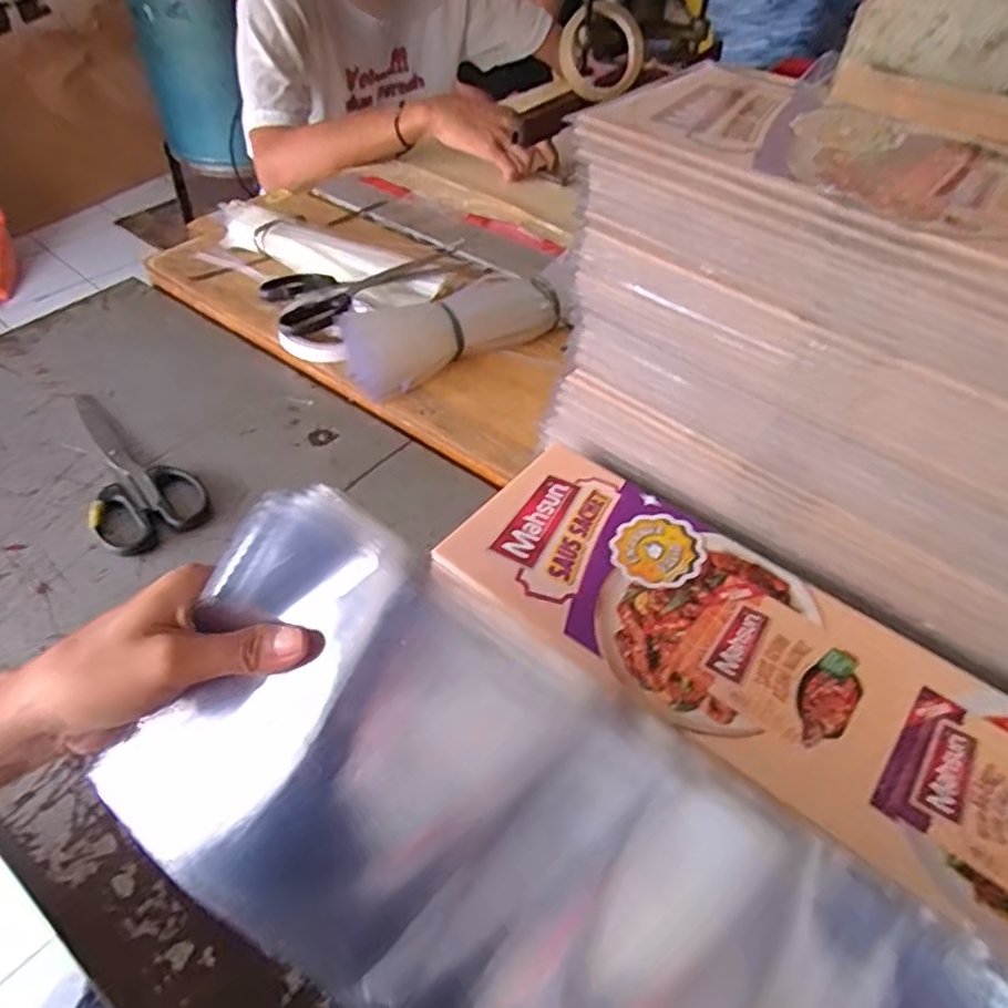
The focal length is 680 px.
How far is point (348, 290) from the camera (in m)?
0.651
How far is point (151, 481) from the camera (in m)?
0.526
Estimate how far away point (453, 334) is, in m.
0.575
